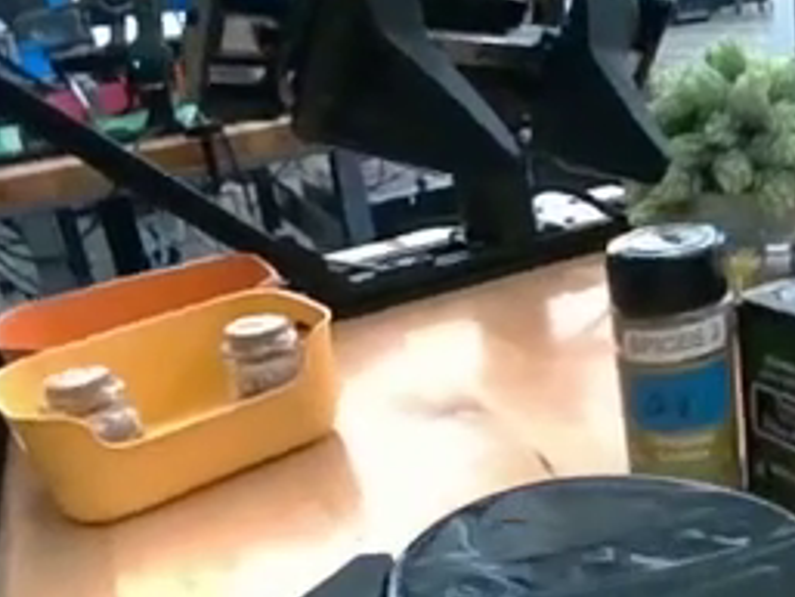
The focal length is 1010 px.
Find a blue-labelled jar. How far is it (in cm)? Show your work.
Pixel: (672, 354)
Edge pixels: (620, 364), (733, 350)
Span in the image = √((733 - 620)² + (364 - 350)²) = 114 px
Real span ≈ 4.1 cm
Distance = focal length · real span / span in the image = 1010 · 4.1 / 114 = 36.3 cm
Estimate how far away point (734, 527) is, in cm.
10.2
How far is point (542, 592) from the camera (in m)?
0.093
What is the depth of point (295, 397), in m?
0.486
